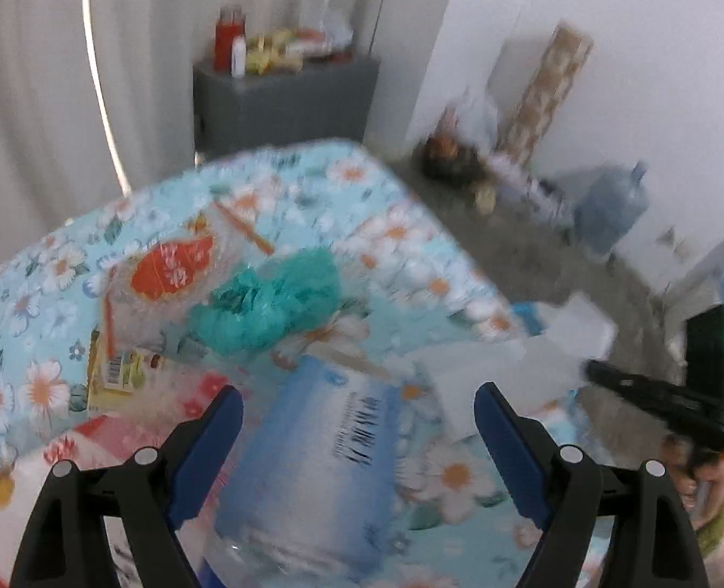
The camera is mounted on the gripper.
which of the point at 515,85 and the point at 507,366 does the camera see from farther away The point at 515,85.
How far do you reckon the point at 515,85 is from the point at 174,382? 1655 mm.
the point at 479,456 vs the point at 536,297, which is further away The point at 536,297.
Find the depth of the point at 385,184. 386 mm.
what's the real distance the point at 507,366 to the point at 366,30 1298 mm.
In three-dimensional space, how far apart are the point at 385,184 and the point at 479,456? 312 mm.
